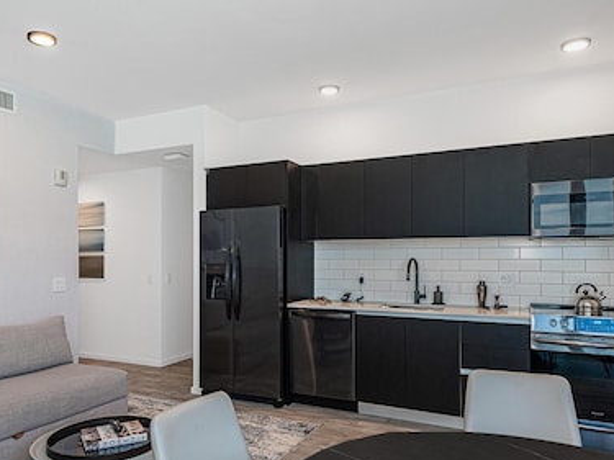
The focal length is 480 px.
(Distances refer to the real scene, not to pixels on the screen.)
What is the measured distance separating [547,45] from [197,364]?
13.0ft

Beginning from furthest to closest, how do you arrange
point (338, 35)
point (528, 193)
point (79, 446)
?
point (528, 193) → point (338, 35) → point (79, 446)

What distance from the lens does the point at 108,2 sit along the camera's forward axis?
2715 millimetres

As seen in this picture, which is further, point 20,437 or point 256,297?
point 256,297

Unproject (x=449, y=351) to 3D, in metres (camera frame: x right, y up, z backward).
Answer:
(1.09, -0.94, -3.80)

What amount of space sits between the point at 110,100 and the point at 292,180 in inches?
72.4

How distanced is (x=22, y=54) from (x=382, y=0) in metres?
2.50

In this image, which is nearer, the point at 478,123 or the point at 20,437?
the point at 20,437

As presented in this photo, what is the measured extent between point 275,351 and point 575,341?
2.31 m

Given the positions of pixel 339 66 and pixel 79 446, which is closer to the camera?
pixel 79 446

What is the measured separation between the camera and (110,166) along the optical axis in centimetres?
574

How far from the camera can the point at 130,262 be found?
6.01 metres

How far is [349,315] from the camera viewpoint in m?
4.16

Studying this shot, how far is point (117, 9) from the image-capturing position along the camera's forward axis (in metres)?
2.79

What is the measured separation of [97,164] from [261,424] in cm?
367

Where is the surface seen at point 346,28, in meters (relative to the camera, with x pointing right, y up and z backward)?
(0.24, 1.29, -3.18)

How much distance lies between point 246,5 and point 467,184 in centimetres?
226

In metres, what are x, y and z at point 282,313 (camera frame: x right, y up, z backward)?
(-0.23, -0.76, -4.35)

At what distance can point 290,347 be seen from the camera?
436 cm

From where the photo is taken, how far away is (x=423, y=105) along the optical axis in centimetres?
454

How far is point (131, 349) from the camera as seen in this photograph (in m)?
5.98

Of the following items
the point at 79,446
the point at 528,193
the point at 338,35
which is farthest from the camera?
the point at 528,193

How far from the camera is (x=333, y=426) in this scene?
12.7 ft
